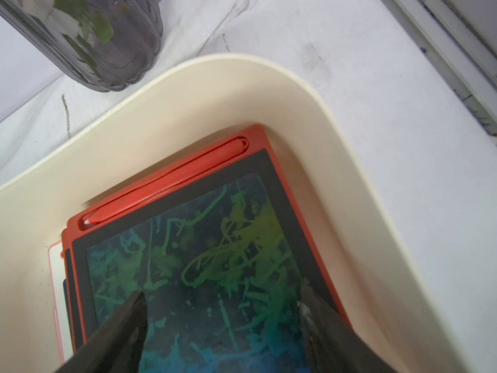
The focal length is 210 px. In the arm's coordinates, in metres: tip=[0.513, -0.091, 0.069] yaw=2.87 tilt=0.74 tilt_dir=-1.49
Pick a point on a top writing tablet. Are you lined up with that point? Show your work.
Top writing tablet: at (199, 274)
Going straight down, the gripper lands at: (229, 292)
Offset right in the picture ≈ -0.018 m
Offset up in the picture ≈ 0.008 m
Picture right, in the arm's axes = (cos(yaw), sin(yaw)) = (cos(2.87), sin(2.87)) = (-0.963, 0.268)
Picture up, in the arm's axes = (-sin(yaw), cos(yaw)) = (-0.268, -0.963)
Move = offset right * picture right + offset up * picture up = -0.018 * (-0.963, 0.268) + 0.008 * (-0.268, -0.963) = (0.015, -0.013) m
New position = tip + move = (0.513, -0.091) + (0.015, -0.013) = (0.528, -0.104) m
Distance to move = sqrt(0.015^2 + (-0.013)^2) = 0.01985 m
Lined up (within 0.02 m)? 0.01985 < 0.02, so yes
